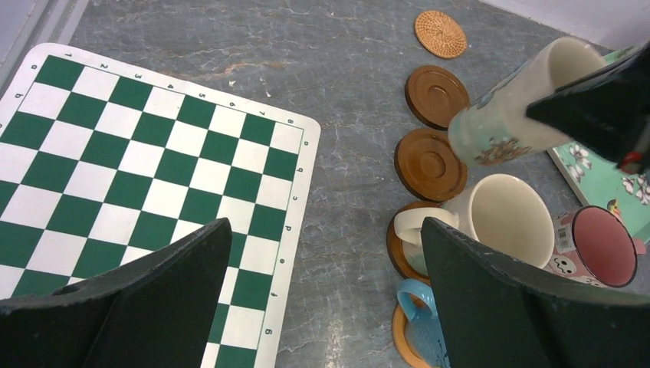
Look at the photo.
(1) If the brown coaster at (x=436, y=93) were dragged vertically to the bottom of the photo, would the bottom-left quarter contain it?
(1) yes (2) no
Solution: (2)
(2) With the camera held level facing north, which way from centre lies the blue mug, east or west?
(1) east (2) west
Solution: (1)
